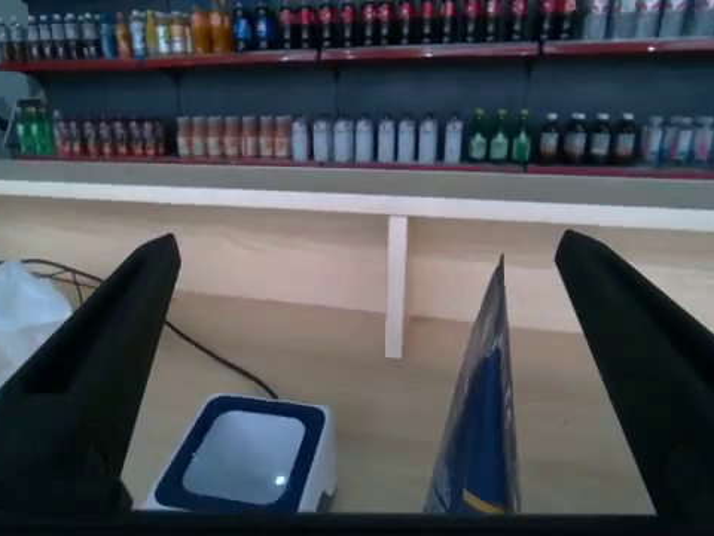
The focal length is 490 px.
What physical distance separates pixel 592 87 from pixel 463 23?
55.3cm

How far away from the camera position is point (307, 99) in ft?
6.829

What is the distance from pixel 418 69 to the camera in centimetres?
194.9

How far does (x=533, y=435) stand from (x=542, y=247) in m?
0.194

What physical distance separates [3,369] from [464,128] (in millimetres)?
1883

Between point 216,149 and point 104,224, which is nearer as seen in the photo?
point 104,224

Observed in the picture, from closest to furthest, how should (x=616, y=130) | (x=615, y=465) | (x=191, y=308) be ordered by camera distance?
(x=615, y=465) → (x=191, y=308) → (x=616, y=130)

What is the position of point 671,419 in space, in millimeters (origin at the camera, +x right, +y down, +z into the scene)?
(52, 25, 82)

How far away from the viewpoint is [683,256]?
441 millimetres

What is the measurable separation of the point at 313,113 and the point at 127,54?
2.576 ft

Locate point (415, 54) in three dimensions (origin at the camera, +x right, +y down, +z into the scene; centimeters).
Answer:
(21.0, -77.1, 174.9)

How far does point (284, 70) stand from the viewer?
6.691ft

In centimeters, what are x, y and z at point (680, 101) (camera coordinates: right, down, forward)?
(117.4, -60.4, 179.6)

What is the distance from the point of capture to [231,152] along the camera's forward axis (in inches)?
79.14

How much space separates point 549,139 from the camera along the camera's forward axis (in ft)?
5.968

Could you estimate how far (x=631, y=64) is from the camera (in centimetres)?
177.9

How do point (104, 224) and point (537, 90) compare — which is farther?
point (537, 90)

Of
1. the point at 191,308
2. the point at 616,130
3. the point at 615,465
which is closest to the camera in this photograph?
the point at 615,465

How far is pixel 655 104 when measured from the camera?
181.9cm

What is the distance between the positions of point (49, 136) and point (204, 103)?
0.671 meters

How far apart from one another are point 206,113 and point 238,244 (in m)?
1.810

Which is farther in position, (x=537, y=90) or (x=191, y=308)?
(x=537, y=90)

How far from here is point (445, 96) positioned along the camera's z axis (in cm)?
197.4
